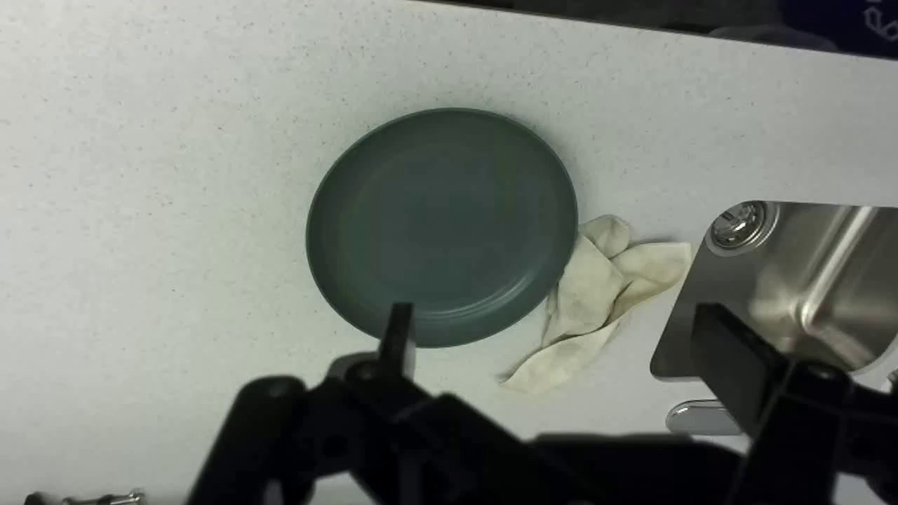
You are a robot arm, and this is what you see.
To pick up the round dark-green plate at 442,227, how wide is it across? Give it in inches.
Approximately 10.0 in.
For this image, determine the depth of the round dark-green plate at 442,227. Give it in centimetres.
Somewhere near 49.8 cm.
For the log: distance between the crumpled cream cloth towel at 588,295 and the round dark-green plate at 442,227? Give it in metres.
Around 0.162 m.
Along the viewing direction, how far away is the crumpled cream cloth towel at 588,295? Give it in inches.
That's 20.3 in.
